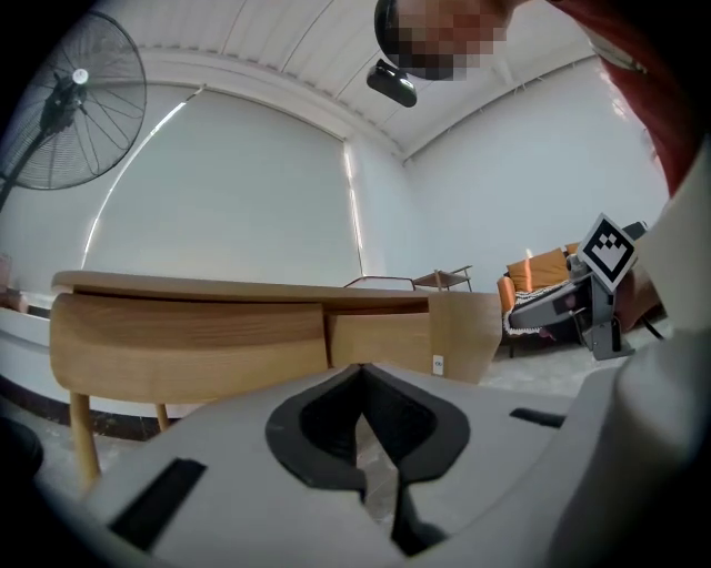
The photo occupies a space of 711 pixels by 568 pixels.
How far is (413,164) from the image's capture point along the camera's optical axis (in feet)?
7.33

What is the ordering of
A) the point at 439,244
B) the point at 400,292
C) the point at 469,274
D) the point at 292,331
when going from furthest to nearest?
the point at 439,244 → the point at 469,274 → the point at 400,292 → the point at 292,331

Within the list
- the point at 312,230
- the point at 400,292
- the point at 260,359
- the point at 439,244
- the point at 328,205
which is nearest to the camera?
the point at 260,359

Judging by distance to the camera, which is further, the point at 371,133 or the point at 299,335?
the point at 371,133

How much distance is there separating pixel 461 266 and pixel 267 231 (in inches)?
75.42

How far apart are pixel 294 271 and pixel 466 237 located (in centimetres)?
185.3

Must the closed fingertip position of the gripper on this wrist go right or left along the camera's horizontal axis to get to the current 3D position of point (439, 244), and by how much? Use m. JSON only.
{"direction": "right", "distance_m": 1.009}

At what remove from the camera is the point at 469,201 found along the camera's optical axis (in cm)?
169.3

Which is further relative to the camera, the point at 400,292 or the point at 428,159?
the point at 428,159

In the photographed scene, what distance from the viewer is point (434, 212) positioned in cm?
198.6

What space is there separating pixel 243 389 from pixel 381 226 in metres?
1.36

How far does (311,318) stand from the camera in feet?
0.75

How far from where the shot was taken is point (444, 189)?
74.83 inches

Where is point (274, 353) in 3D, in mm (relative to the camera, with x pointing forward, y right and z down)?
(186, -100, 88)

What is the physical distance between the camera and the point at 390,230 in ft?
4.62

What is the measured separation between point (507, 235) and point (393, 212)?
49.94 inches

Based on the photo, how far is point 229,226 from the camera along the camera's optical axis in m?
0.77

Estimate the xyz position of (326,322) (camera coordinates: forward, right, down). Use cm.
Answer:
(25.3, -4.7, 6.3)

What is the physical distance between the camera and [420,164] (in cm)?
215.3

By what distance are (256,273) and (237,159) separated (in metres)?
0.85

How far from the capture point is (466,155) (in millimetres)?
1689

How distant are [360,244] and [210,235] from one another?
105.9 centimetres

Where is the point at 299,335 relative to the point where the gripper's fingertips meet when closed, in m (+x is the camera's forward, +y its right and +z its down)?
(0.102, -0.084, 0.018)

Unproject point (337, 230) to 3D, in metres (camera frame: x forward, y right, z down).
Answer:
(1.278, -0.151, -0.403)

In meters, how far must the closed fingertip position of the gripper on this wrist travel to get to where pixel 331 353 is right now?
0.15

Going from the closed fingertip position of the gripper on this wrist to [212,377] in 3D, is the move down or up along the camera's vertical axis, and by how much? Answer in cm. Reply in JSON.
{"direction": "down", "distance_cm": 5.2}

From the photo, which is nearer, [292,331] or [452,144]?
[292,331]
